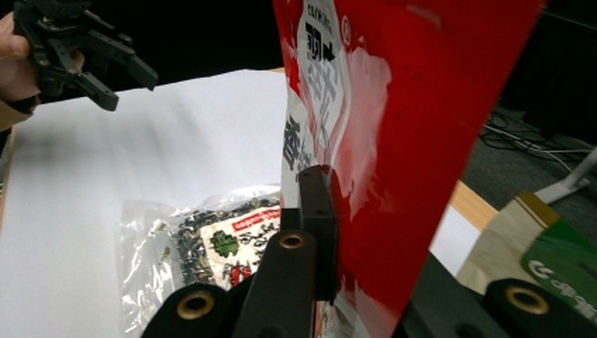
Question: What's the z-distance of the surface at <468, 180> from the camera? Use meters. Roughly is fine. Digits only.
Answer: 1.45

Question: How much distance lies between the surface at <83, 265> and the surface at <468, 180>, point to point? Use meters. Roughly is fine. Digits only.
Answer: 1.53

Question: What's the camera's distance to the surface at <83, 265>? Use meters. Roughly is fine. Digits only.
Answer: 0.32

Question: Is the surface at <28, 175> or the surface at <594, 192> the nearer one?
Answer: surface at <28, 175>

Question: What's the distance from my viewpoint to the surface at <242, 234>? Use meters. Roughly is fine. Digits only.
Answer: 0.34

